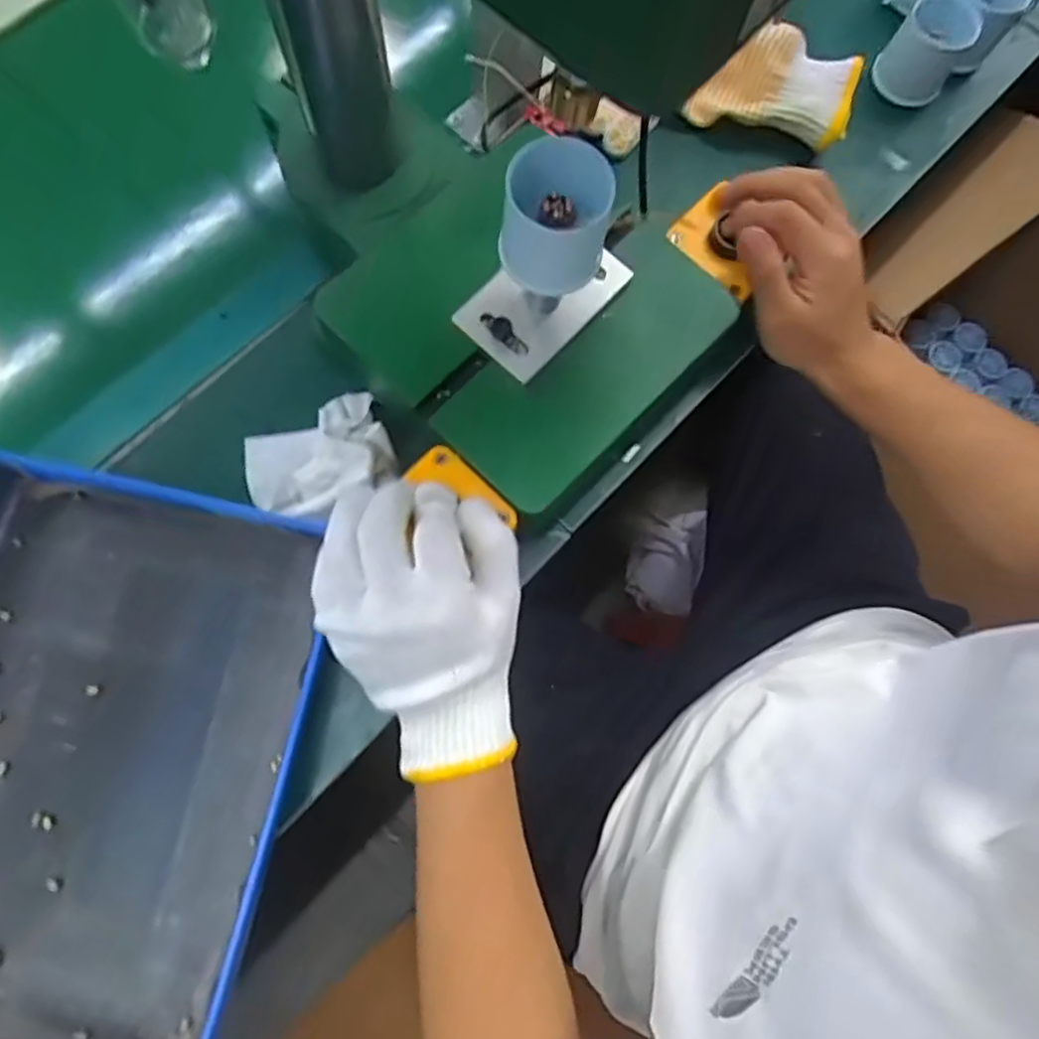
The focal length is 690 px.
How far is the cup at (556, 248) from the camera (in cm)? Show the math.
Edge pixels: (554, 136), (555, 299)
Real span ~ 7.9 cm
Span in the image = sqrt((555 - 554)**2 + (299 - 136)**2) = 163 px
Depth = focal length * real span / span in the image = 690 * 7.9 / 163 = 33.4 cm
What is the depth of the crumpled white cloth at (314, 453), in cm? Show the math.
Edge pixels: (249, 494), (387, 432)
Real span ~ 9.6 cm
Span in the image = sqrt((387 - 249)**2 + (494 - 432)**2) = 151 px
Depth = focal length * real span / span in the image = 690 * 9.6 / 151 = 43.9 cm
